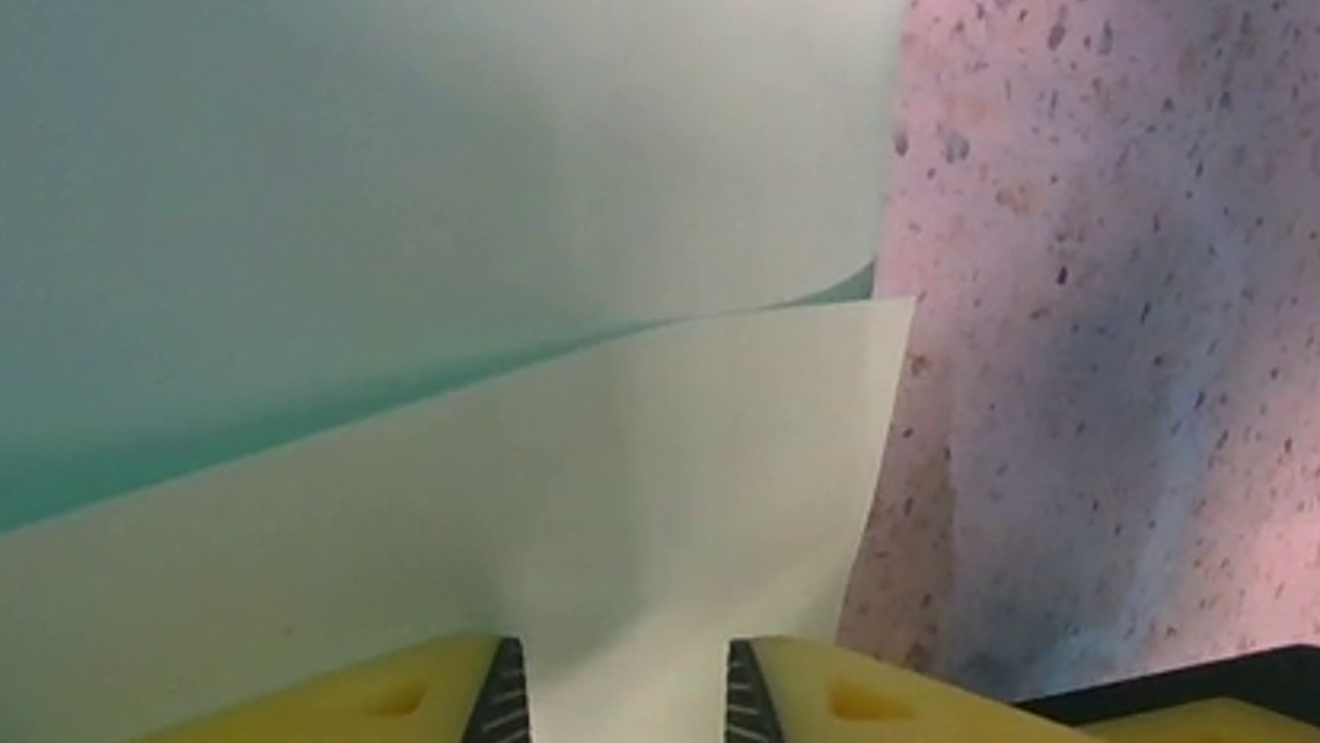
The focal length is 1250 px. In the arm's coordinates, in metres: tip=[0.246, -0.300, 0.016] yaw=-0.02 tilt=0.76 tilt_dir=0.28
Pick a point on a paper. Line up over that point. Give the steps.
Paper: at (639, 502)
Going straight down, the gripper lands at: (564, 653)
Gap right in the image: about 0.008 m
Gap up in the image: about 0.010 m
Image right, in the arm's axes = (cos(yaw), sin(yaw)) = (cos(-0.02), sin(-0.02)) = (1.000, -0.020)
Image up, in the arm's axes = (-sin(yaw), cos(yaw)) = (0.020, 1.000)
Move = gap right * image right + gap up * image up = 0.008 * (1.000, -0.020) + 0.010 * (0.020, 1.000) = (0.008, 0.010) m
New position = tip + move = (0.246, -0.300) + (0.008, 0.010) = (0.254, -0.290) m
Distance to move = sqrt(0.008^2 + 0.010^2) = 0.013 m
Already lined up (within 0.02 m)? 0.013 < 0.02, so yes
